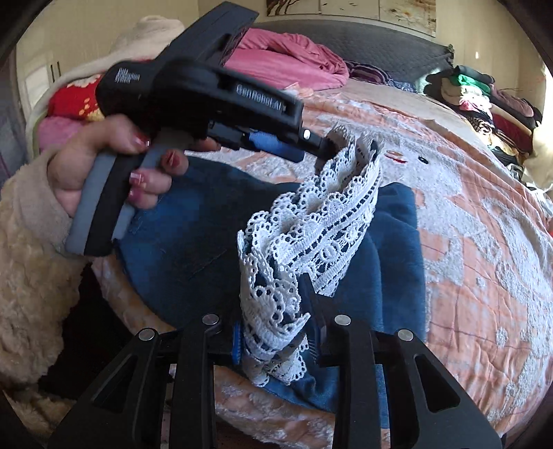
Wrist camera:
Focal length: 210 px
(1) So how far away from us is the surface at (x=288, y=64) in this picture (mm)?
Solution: 640 millimetres.
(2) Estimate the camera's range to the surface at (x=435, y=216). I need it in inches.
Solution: 8.4 inches.
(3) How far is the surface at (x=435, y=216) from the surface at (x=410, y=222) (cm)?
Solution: 8.4 centimetres.
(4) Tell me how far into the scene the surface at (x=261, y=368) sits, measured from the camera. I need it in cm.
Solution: 9.2 centimetres.
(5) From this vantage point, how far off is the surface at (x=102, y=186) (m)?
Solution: 0.102 metres.
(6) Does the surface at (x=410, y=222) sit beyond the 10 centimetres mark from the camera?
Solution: Yep.
